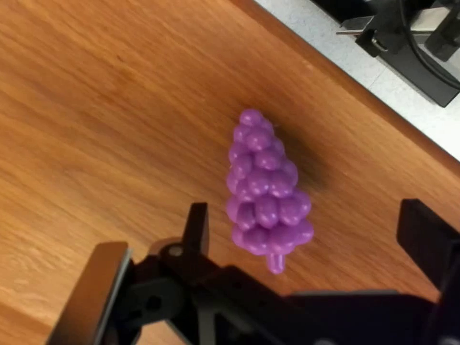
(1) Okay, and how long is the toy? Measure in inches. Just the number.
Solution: 3.2
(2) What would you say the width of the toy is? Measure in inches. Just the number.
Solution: 1.3
